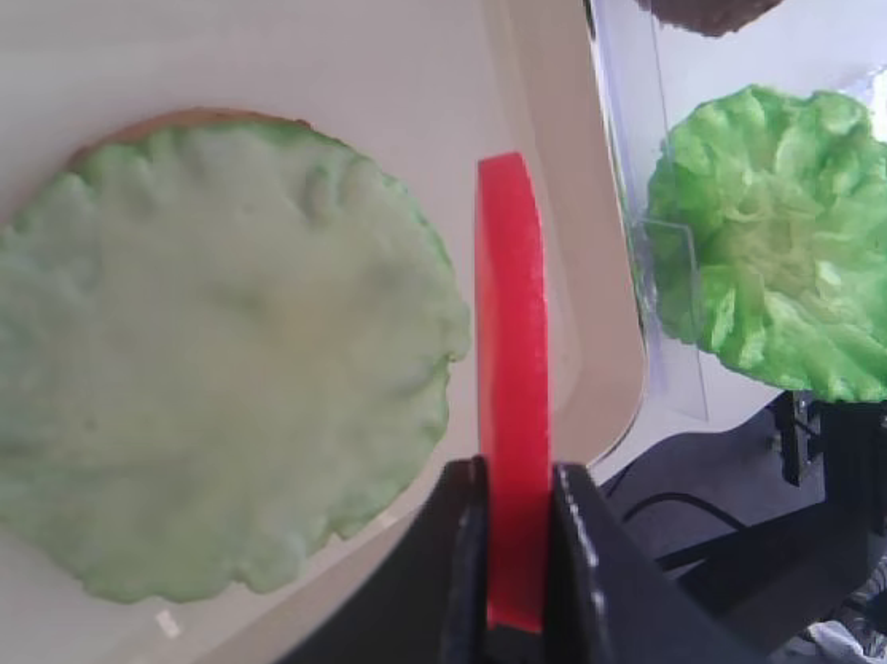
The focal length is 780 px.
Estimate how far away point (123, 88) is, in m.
0.175
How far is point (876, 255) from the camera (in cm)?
24.9
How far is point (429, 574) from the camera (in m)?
0.084
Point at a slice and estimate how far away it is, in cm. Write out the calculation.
Pixel: (234, 322)
Endpoints: (234, 112), (234, 580)
Apparent size = 580 − 112 = 468 px
True size ≈ 11.4 cm
Depth = focal length × true size / apparent size = 780 × 11.4 / 468 = 19.0 cm
